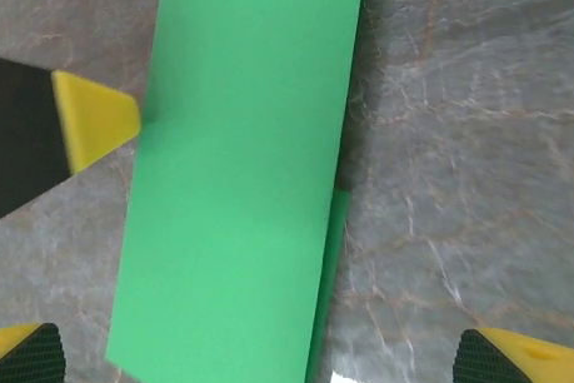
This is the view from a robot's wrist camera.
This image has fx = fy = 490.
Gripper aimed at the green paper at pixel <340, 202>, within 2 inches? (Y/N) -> Y
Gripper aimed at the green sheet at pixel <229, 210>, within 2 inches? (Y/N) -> Y
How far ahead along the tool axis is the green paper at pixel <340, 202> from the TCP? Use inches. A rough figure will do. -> Approximately 3 inches.
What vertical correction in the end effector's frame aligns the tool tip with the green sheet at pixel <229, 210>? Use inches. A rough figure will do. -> Move 1 inch down.
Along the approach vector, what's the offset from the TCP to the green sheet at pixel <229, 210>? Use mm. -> Around 96 millimeters forward.
